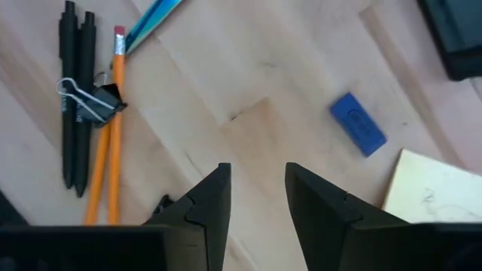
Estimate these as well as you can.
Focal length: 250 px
Input: If the blue eraser and the binder clip were packed in a box in reverse order from how the photo shows them, which side would the binder clip be on, right or left?
Output: right
Input: Suppose a pointer is wrongly resting on the binder clip instead of the blue eraser. To fix it, should it slide left or right in the picture?
Output: right
